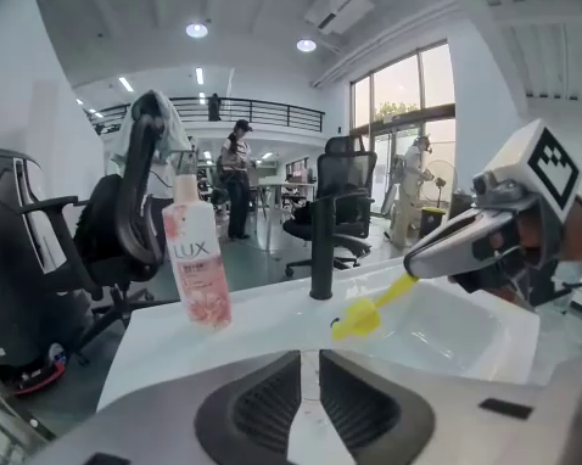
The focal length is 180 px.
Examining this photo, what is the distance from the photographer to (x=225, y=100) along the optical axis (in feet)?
15.336

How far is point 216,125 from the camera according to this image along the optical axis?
15.038 feet

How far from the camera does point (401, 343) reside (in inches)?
12.14

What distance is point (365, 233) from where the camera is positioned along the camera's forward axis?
3.927 ft

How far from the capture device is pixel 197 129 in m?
4.469

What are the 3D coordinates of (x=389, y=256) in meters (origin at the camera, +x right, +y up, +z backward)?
(1.191, -0.270, -2.016)

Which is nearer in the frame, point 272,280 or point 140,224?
point 140,224

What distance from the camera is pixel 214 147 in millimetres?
5047

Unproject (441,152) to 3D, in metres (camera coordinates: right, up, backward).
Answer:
(2.920, 1.689, -2.851)

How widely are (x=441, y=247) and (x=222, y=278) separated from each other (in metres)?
0.261

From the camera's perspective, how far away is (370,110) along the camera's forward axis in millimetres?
4248

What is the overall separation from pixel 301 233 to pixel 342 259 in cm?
53.4

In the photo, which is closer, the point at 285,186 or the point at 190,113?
the point at 285,186

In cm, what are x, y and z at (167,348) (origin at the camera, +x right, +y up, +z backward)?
(-17.7, -15.5, -19.8)

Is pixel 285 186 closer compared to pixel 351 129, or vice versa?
pixel 285 186

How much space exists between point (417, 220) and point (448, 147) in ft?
5.519

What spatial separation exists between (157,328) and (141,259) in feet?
1.910

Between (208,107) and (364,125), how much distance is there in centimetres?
436.2

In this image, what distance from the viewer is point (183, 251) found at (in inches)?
8.15

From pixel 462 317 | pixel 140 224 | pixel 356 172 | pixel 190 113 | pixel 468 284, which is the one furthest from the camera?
pixel 190 113

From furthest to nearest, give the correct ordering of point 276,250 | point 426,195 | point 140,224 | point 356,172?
point 426,195, point 276,250, point 356,172, point 140,224

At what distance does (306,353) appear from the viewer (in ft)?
0.833

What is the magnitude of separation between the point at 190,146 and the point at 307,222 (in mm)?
841
